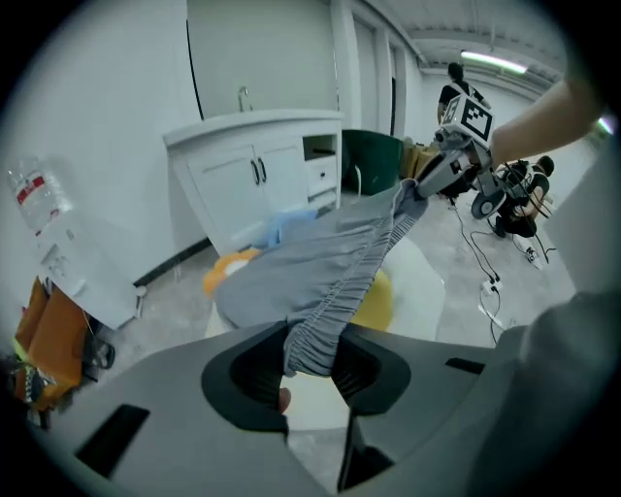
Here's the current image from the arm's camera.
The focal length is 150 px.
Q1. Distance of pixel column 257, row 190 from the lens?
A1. 68.2 centimeters.

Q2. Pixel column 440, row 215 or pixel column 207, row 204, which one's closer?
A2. Pixel column 207, row 204.

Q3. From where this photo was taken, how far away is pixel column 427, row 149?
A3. 169.0 centimeters.

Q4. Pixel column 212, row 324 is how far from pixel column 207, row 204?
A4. 48.6 centimeters.

